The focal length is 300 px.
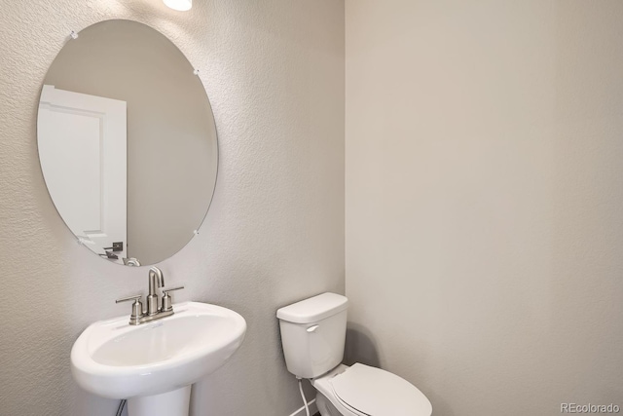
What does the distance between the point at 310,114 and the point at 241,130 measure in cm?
49

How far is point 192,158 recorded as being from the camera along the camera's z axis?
1251 millimetres

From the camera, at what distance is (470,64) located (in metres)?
1.46

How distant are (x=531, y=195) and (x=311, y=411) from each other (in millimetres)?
1649

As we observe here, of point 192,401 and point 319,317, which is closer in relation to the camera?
point 192,401

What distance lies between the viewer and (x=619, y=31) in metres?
1.15

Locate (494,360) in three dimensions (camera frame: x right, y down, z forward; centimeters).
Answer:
(87, 73, 141)

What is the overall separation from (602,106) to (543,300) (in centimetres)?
83

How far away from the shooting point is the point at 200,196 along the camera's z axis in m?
1.26

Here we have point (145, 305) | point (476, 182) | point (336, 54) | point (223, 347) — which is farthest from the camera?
point (336, 54)

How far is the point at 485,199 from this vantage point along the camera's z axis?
1.43m

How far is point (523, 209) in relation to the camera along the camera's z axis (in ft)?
4.39

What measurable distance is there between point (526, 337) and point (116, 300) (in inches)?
67.0

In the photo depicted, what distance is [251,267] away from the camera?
1.44 meters

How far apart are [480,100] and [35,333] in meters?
1.96

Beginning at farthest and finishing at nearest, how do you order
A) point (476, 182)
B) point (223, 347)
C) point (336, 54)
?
point (336, 54) → point (476, 182) → point (223, 347)

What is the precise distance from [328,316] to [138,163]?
1119mm

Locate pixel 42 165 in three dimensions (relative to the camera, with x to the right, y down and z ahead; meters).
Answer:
(-0.83, -0.13, 0.91)

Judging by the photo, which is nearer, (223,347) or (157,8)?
(223,347)

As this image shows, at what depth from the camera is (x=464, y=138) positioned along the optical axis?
1491mm

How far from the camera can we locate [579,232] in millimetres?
1226

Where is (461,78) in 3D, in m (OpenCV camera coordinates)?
(0.76, -0.65, 1.49)

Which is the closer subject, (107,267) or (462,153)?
(107,267)
